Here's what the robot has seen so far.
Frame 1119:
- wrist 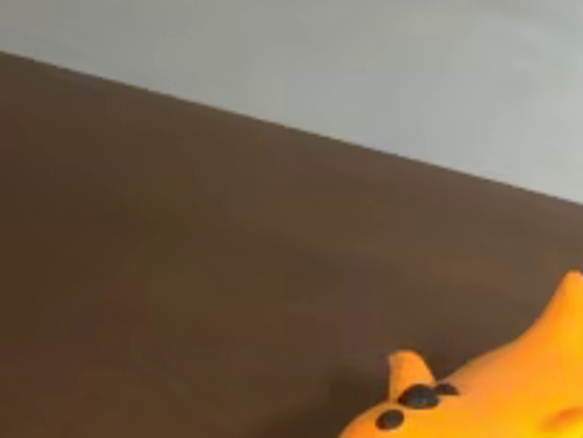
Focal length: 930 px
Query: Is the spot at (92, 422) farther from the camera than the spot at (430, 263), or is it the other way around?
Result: The spot at (430, 263)
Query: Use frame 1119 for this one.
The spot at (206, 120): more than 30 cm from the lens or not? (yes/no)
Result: Yes
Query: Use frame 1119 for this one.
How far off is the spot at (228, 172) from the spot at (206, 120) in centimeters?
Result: 8.1 cm
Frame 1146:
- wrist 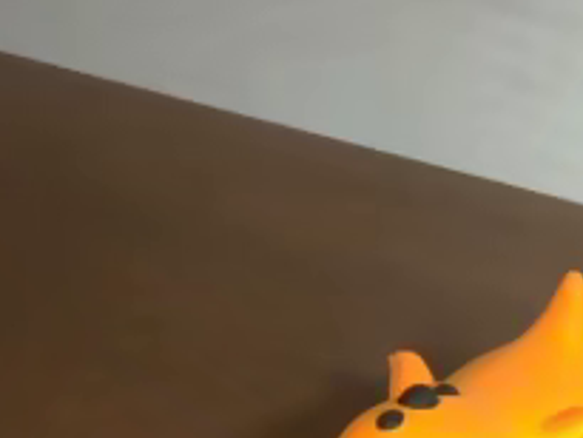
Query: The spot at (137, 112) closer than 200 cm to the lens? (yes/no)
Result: Yes
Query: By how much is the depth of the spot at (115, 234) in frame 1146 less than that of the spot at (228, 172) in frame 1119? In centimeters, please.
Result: 8.3 cm
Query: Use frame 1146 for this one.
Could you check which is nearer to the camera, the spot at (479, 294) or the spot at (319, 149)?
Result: The spot at (479, 294)
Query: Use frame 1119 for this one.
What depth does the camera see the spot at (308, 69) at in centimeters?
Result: 64.7 cm
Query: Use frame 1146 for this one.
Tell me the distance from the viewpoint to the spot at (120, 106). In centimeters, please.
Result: 65.9 cm
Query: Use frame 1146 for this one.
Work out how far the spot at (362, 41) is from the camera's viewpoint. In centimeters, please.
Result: 62.5 cm
